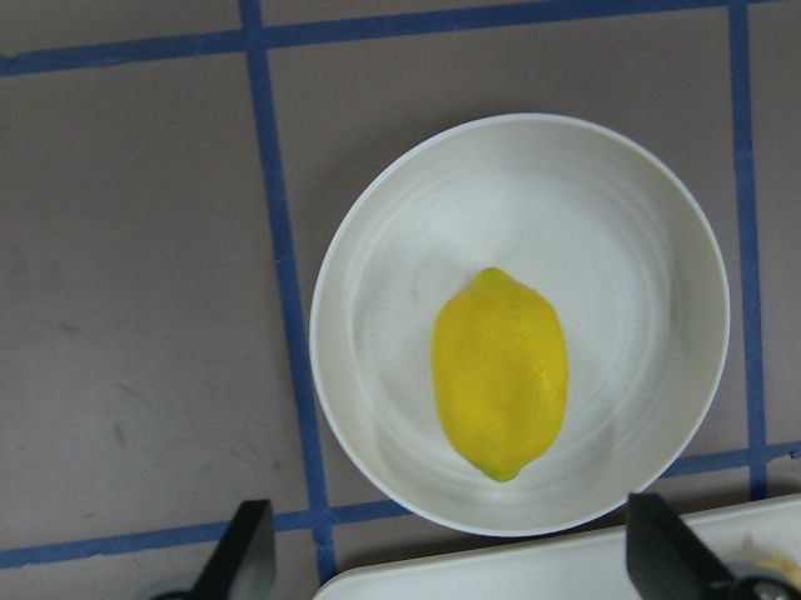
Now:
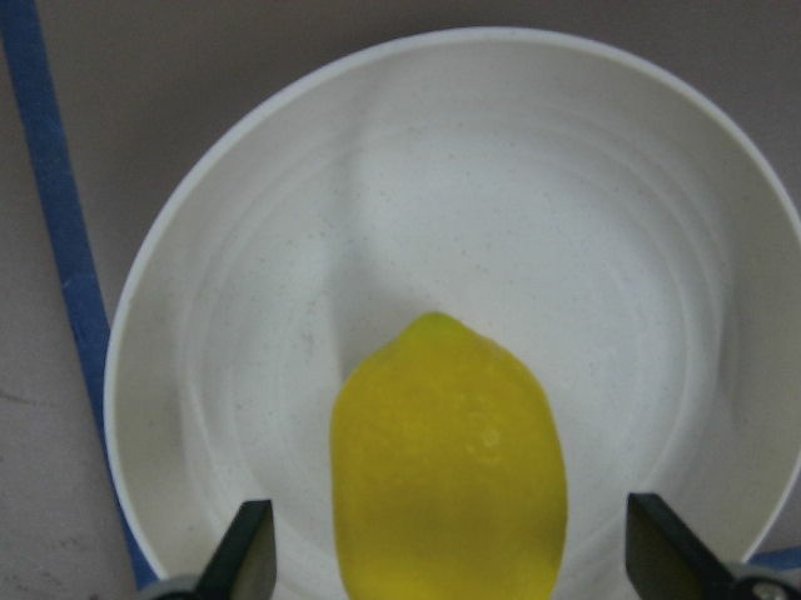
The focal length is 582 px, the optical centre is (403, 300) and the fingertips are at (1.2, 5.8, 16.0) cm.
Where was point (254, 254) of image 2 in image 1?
[385, 242]
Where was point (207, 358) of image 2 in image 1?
[356, 304]
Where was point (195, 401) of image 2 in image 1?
[349, 330]
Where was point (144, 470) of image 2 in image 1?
[326, 366]
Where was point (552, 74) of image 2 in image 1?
[556, 137]
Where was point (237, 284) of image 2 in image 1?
[375, 260]
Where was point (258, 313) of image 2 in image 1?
[386, 277]
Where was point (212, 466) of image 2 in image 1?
[356, 372]
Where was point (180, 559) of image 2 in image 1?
[346, 429]
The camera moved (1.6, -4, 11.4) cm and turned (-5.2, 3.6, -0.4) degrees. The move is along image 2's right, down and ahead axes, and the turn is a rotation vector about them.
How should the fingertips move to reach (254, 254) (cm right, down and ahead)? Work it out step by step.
Match in image 1: (385, 242)
Lens distortion: small
Corrected for the turn = (385, 242) rotated by (5.2, -3.6, 0.4) degrees = (348, 187)
Parallax in x = 348 - 254 = 94 px
Pixels from centre = 348 - 403 = -55 px
Depth = (focal length * move right - pixels from centre * move ahead) / parallax = (582 * 1.6 - (-55) * 11.4) / 94 = (931.2 - (-627)) / 94 = 1558.2 / 94 = 16.6 cm
Right of the camera = (x - centre x) * depth / focal length = (254 - 403) * 16.6 / 582 = -4.2 cm
Down from the camera = (y - centre y) * depth / focal length = (254 - 300) * 16.6 / 582 = -1.3 cm
From the fingertips = (right, down, depth) - fingertips = (-4.2, -1.3, 16.6) - (1.2, 5.8, 16.0) = (-5.4, -7.1, 0.6) cm
Between the fingers? no
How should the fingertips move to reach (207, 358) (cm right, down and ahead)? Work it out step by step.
Match in image 1: (356, 304)
Lens distortion: small
Corrected for the turn = (356, 304) rotated by (5.2, -3.6, 0.4) degrees = (319, 250)
Parallax in x = 319 - 207 = 112 px
Pixels from centre = 319 - 403 = -84 px
Depth = (focal length * move right - pixels from centre * move ahead) / parallax = (582 * 1.6 - (-84) * 11.4) / 112 = (931.2 - (-957.6)) / 112 = 1888.8 / 112 = 16.9 cm
Right of the camera = (x - centre x) * depth / focal length = (207 - 403) * 16.9 / 582 = -5.7 cm
Down from the camera = (y - centre y) * depth / focal length = (358 - 300) * 16.9 / 582 = 1.7 cm
From the fingertips = (right, down, depth) - fingertips = (-5.7, 1.7, 16.9) - (1.2, 5.8, 16.0) = (-6.9, -4.1, 0.9) cm
Between the fingers? no
